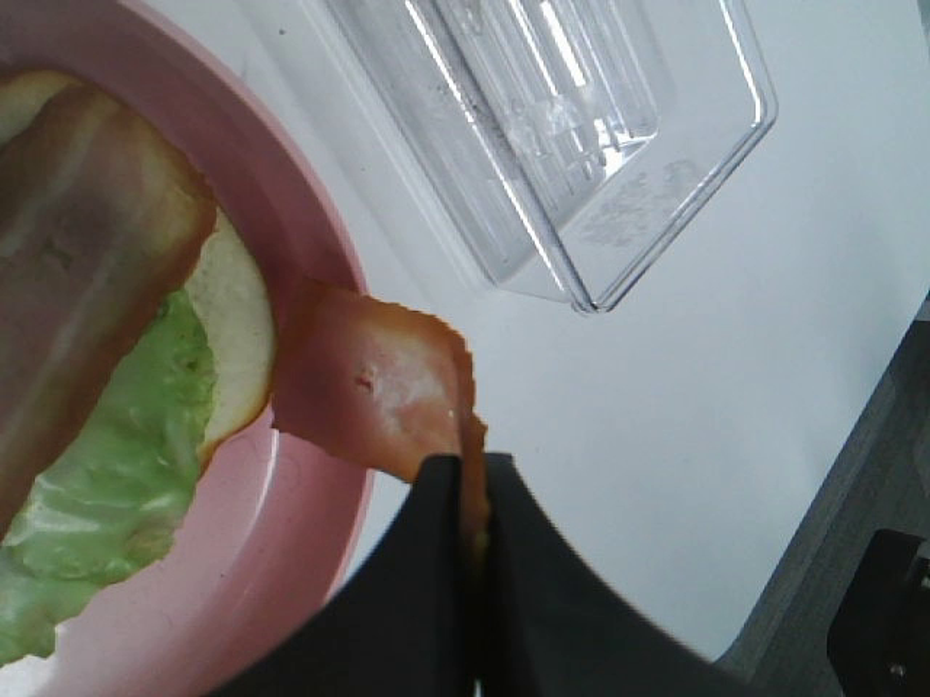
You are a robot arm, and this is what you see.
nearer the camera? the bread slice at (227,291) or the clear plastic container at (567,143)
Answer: the bread slice
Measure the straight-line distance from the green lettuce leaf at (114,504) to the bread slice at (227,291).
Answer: around 5.4 centimeters
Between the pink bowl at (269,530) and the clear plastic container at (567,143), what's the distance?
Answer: around 18.2 centimeters
